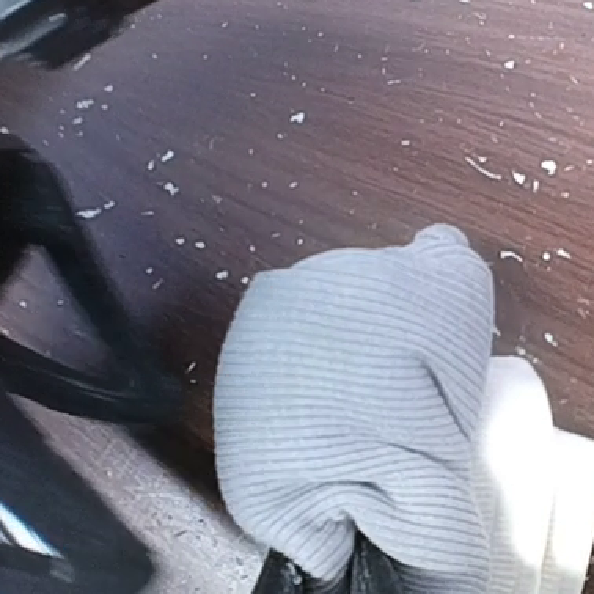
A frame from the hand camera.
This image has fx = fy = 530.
How should I move — left/right, up/down — so the gripper aims at the bunched grey brief near (354, 431) (m)? Round it.

Right 0.00 metres and up 0.03 metres

